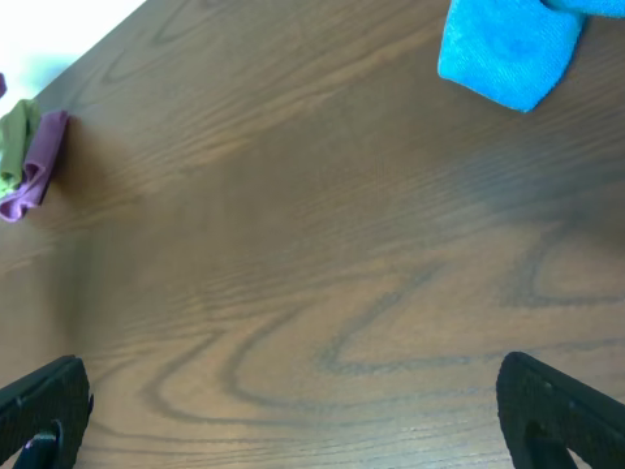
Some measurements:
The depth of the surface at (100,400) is 42.7 centimeters.
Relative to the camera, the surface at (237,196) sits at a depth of 40.9 centimeters.
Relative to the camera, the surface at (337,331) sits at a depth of 31.8 centimeters.
